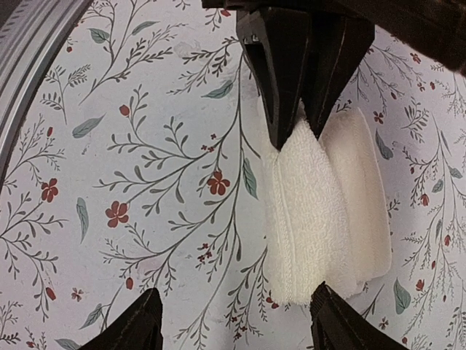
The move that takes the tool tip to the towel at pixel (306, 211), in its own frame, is 0.03 meters right, 0.02 meters up and 0.04 meters forward.
